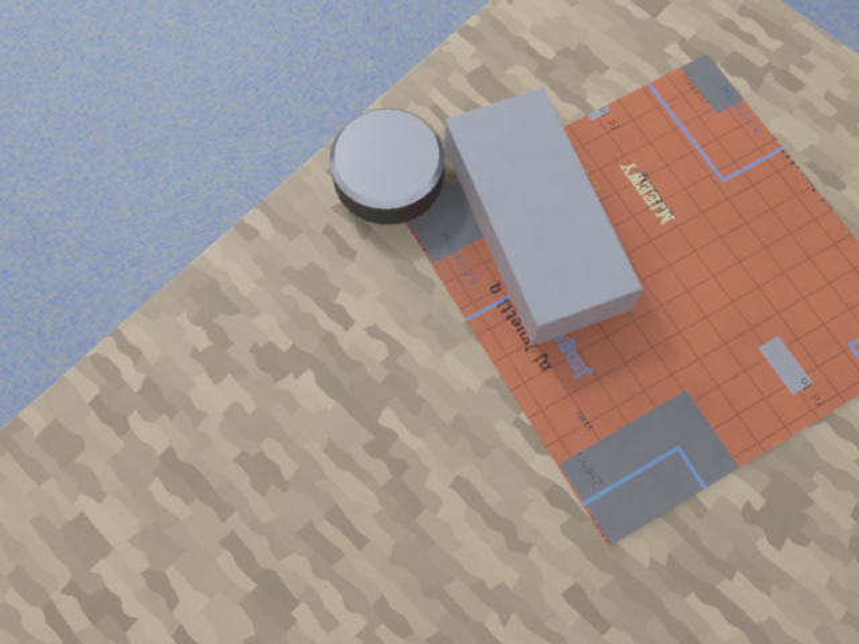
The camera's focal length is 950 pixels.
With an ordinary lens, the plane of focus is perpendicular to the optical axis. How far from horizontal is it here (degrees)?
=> 20
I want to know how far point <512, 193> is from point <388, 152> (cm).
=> 9.7
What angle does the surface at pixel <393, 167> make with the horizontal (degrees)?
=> 0
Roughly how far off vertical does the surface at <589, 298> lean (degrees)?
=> 89
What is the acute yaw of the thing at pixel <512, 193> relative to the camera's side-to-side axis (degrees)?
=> 69
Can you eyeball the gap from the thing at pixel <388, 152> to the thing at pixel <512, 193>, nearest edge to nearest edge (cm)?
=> 0.7
